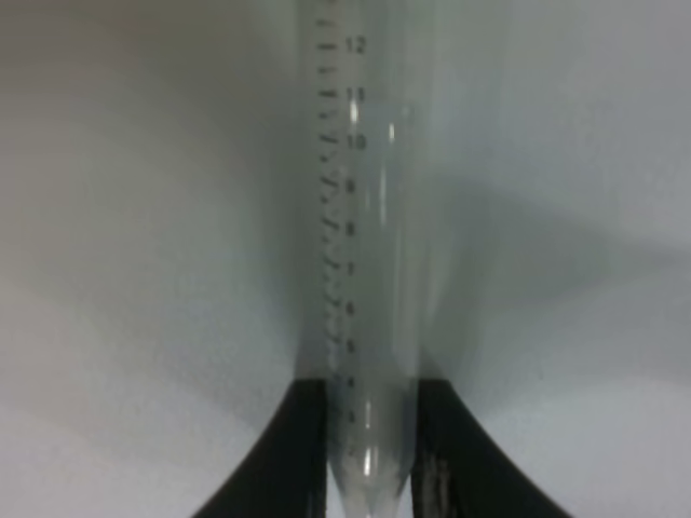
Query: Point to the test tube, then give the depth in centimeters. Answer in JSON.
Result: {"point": [367, 215], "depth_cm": 11.3}
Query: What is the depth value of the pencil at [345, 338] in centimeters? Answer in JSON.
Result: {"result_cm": null}
